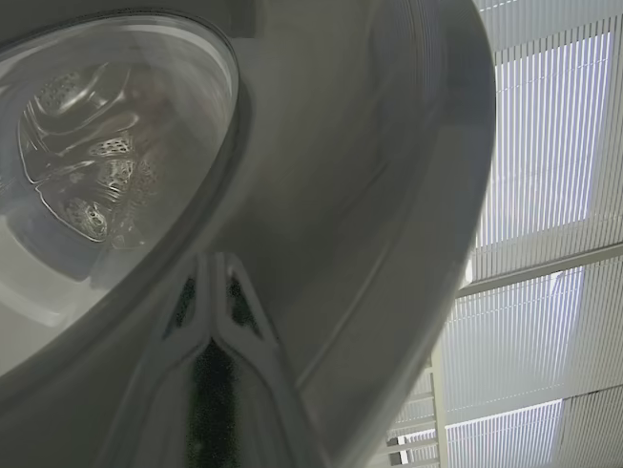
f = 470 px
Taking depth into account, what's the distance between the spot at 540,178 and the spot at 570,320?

about 0.82m

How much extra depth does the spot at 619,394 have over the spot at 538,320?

about 0.43m

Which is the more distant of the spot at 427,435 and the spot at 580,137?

the spot at 427,435

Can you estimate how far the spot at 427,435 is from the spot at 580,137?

about 1.60m

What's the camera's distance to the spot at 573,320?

about 2.35m

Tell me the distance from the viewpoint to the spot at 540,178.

about 1.88m

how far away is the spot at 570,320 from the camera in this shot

about 2.35m

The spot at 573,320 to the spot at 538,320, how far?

about 0.17m

